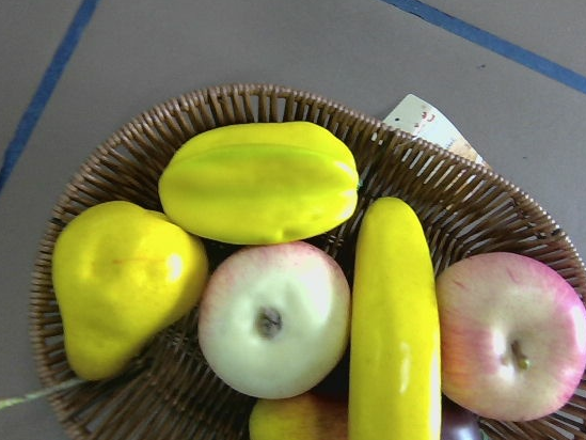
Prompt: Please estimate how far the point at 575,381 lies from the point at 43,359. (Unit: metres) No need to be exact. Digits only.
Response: 0.26

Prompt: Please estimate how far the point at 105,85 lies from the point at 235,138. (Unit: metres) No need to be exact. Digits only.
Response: 0.12

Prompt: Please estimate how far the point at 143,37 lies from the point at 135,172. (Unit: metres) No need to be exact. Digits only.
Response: 0.09

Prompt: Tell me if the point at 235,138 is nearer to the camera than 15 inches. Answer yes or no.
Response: yes

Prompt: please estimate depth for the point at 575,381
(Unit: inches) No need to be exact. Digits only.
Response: 9

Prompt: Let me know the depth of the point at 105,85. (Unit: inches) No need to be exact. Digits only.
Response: 12

